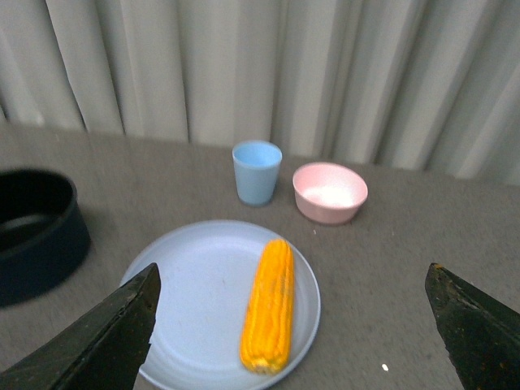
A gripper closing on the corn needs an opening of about 48 mm.
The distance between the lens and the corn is 330 mm.
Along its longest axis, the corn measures 154 mm.
